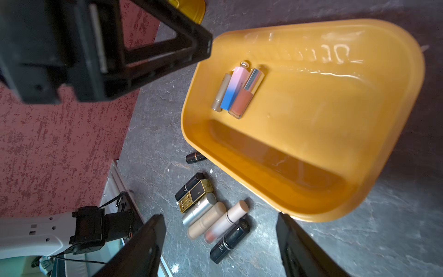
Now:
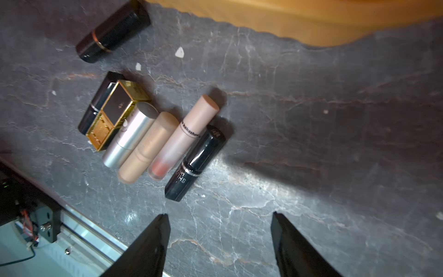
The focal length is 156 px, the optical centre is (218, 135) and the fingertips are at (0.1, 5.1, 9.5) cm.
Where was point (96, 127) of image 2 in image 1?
[184, 199]
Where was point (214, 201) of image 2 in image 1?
[239, 274]
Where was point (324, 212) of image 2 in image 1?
out of view
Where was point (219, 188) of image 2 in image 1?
[244, 264]
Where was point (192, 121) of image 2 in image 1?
[231, 215]
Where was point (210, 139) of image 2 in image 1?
[240, 229]
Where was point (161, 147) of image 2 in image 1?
[213, 223]
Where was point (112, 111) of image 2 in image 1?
[194, 194]
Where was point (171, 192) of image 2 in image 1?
[213, 255]
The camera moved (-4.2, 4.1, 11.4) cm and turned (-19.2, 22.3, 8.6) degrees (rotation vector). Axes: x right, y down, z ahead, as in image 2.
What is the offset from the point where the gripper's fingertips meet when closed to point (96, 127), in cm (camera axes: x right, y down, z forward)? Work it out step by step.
In image 1: (184, 199)
Lens distortion: small, but non-square pixels can throw off triangulation
Depth by eye ~ 16.0 cm
Right of the camera = (x - centre x) * depth / focal length = (96 - 218) * 16.0 / 156 = -12.5 cm
Down from the camera = (y - centre y) * depth / focal length = (127 - 135) * 16.0 / 156 = -0.8 cm
Offset = (right, down, depth) - fingertips = (-12.5, -0.8, 16.0) - (0.1, 5.1, 9.5) = (-12.6, -5.9, 6.5) cm
Is that point where the fingertips would close? no
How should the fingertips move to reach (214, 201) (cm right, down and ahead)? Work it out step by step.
In image 1: (239, 274)
Lens distortion: small
With the camera's turn undone = (239, 274) rotated by (19.2, -22.3, -8.6) degrees = (192, 200)
Parallax in x = 192 - 214 = -22 px
Pixels from centre = 192 - 218 = -26 px
Depth = (focal length * move right - pixels from centre * move ahead) / parallax = (156 * (-4.2) - (-26) * 11.4) / (-22) = (-655.2 - (-296.4)) / (-22) = -358.8 / (-22) = 16.3 cm
Right of the camera ~ -0.4 cm
Down from the camera ~ 6.5 cm
Offset = (right, down, depth) - fingertips = (-0.4, 6.5, 16.3) - (0.1, 5.1, 9.5) = (-0.5, 1.4, 6.8) cm
Is that point where the fingertips would close? no
